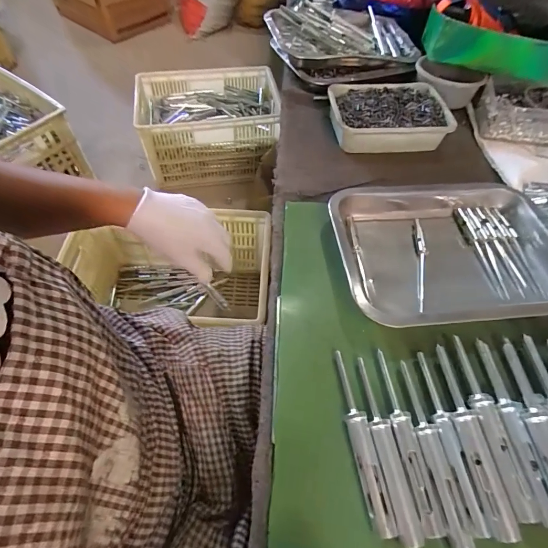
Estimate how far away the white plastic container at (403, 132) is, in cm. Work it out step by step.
Edge pixels: (330, 119), (453, 116)
Real size ≈ 19.2 cm
Apparent size = √((453 − 330)² + (119 − 116)²) = 123 px
Focal length ≈ 350 px
Depth = focal length × real size ÷ apparent size = 350 × 19.2 ÷ 123 = 54.6 cm
